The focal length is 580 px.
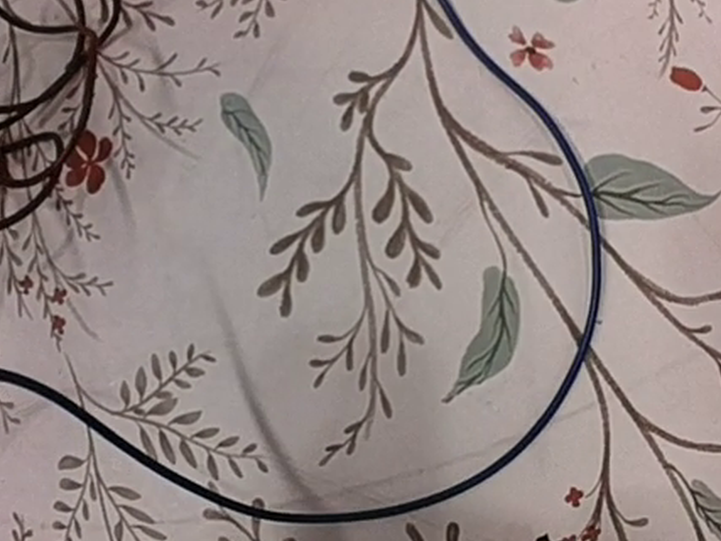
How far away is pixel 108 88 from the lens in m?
0.122

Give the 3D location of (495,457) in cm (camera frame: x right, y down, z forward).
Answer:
(2.7, 3.7, 11.0)

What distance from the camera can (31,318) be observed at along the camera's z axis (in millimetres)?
119

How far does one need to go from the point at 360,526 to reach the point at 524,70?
4.01 inches

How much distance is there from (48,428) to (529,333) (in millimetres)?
109

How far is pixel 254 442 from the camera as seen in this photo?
0.113 metres

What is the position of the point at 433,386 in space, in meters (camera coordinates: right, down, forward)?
(0.014, 0.023, 0.112)

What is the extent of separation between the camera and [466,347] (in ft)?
0.366

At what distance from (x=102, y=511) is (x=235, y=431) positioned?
3.9 cm

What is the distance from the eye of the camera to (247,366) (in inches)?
4.50

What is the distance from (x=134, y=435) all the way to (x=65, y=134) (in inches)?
2.80

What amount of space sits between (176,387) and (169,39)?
0.257 feet

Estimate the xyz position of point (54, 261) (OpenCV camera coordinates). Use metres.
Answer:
(-0.070, -0.002, 0.119)

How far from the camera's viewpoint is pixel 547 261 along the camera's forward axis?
112 millimetres

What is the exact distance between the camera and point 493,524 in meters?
0.108

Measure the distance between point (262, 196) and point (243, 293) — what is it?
20 mm

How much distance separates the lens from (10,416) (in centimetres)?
11.7

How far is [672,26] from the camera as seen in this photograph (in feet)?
0.374
